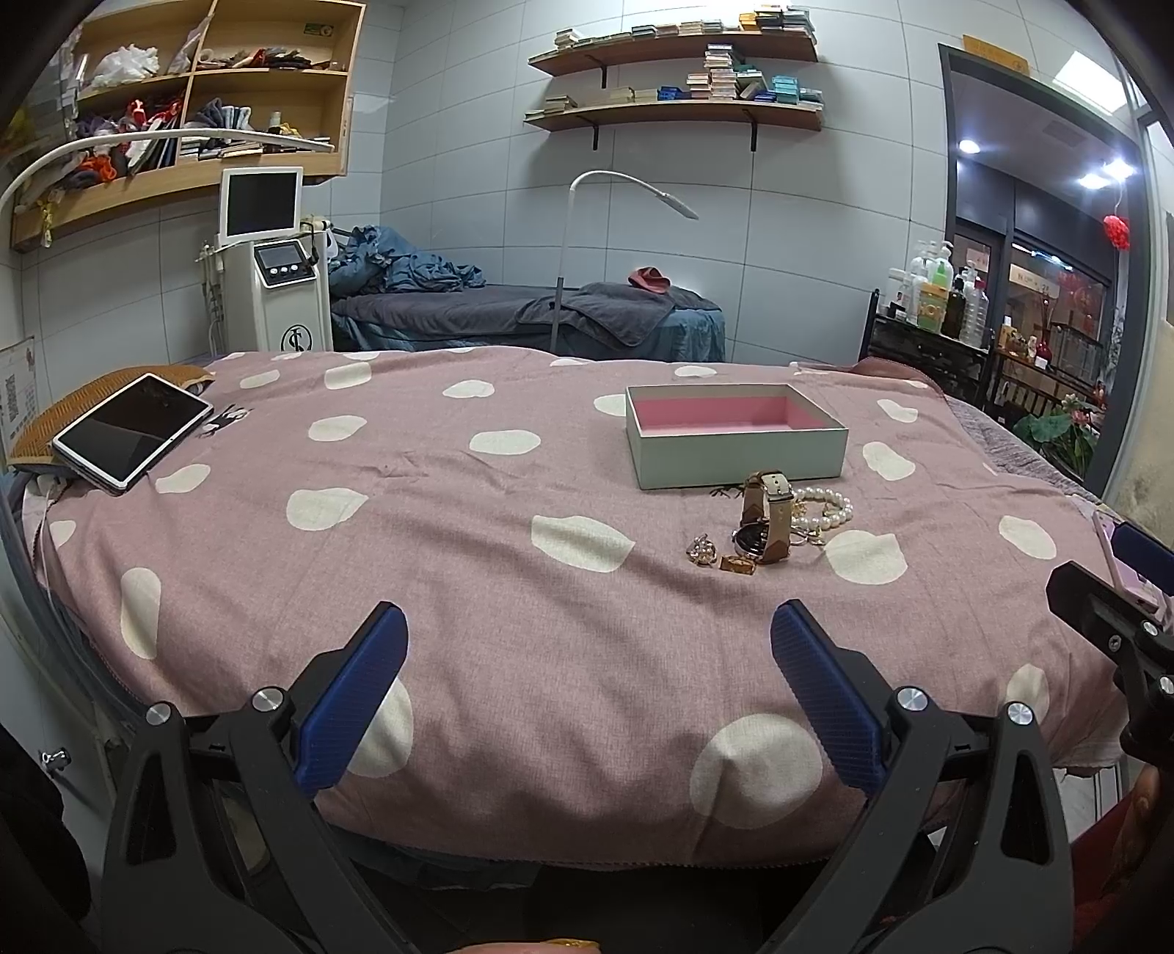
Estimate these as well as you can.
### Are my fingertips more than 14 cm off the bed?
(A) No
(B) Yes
(A) No

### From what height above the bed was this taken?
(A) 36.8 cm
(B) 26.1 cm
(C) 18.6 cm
(C) 18.6 cm

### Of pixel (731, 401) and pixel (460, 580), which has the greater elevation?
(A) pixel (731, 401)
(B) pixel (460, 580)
(A) pixel (731, 401)

